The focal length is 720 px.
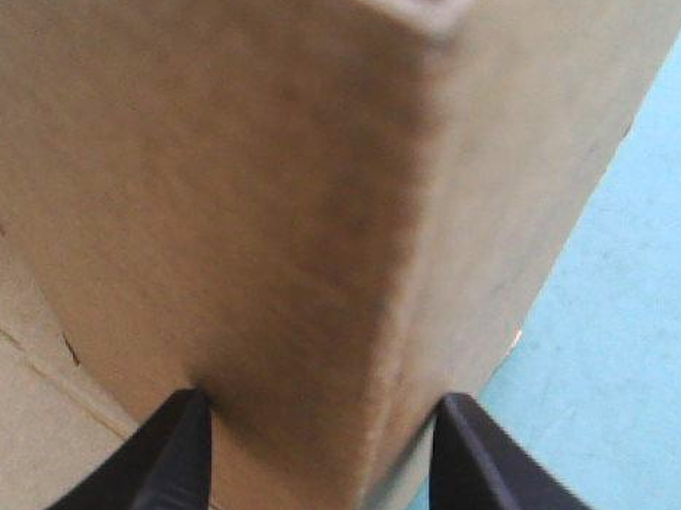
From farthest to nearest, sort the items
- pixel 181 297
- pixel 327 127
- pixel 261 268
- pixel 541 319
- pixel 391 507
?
1. pixel 541 319
2. pixel 391 507
3. pixel 181 297
4. pixel 261 268
5. pixel 327 127

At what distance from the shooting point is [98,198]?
0.321 ft

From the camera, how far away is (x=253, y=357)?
9.8 cm

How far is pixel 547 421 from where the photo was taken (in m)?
0.22

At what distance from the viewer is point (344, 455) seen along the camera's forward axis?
101 mm

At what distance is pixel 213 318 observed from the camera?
0.10 m

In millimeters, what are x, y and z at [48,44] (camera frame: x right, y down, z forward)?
(-31, -22, 75)

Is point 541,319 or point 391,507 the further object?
point 541,319

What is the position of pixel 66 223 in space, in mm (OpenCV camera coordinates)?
(-45, -5, 118)

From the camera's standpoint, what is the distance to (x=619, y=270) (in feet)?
0.80

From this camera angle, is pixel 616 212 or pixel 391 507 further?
pixel 616 212

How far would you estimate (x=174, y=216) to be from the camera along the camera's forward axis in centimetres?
8.3

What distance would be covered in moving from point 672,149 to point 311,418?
0.21 meters

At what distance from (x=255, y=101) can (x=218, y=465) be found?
128 millimetres

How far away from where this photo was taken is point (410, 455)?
132 millimetres

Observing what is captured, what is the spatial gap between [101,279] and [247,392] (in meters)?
0.04

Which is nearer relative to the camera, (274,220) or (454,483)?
(274,220)

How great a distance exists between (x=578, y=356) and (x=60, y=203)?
0.563ft

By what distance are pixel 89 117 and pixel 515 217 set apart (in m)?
0.05

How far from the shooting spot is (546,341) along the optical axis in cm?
23.2

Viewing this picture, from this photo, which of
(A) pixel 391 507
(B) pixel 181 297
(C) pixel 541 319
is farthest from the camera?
(C) pixel 541 319

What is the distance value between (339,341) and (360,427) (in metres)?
0.02

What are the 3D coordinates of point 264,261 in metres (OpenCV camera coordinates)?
(-0.008, 0.001, 0.075)
